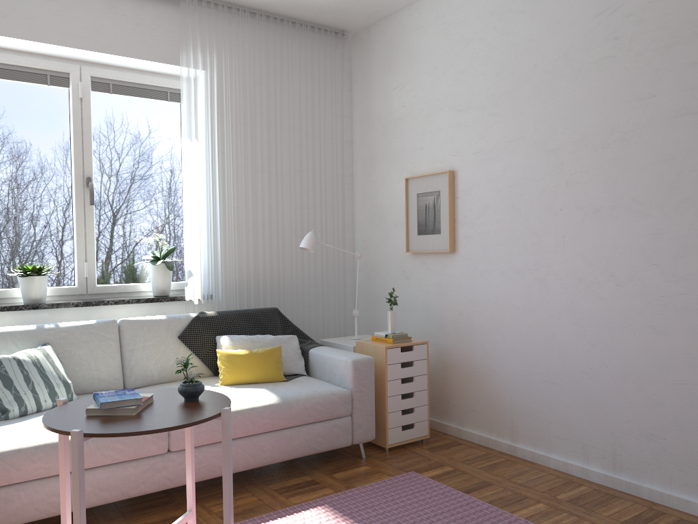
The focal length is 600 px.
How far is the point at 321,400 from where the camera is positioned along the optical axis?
130 inches

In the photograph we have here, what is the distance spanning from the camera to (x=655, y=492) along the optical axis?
2854 millimetres

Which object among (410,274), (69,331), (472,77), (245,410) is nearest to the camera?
(245,410)

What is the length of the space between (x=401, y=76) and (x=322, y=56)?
64cm

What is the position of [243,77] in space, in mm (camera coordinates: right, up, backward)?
(-721, 1334, -4137)

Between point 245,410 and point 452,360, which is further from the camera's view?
point 452,360

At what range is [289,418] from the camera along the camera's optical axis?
10.4 ft

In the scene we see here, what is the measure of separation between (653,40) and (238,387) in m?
2.71

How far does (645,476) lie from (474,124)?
2.17m

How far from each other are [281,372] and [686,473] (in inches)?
82.6

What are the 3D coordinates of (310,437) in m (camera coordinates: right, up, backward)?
(-0.21, -0.89, -3.26)

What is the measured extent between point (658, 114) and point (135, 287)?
323 cm

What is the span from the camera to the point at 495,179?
142 inches

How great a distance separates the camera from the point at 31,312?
3.49 meters

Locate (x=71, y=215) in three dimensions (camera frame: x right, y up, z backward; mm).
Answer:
(-1763, 364, -3845)

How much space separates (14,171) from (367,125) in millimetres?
2424

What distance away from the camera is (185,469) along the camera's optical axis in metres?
2.85

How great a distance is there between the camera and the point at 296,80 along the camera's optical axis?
4397 mm

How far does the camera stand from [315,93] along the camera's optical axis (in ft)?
14.7

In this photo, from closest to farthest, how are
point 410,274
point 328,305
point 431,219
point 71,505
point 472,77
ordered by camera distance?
point 71,505, point 472,77, point 431,219, point 410,274, point 328,305

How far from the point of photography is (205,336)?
369 cm

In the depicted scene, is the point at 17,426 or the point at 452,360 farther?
the point at 452,360

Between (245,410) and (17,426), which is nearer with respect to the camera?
(17,426)
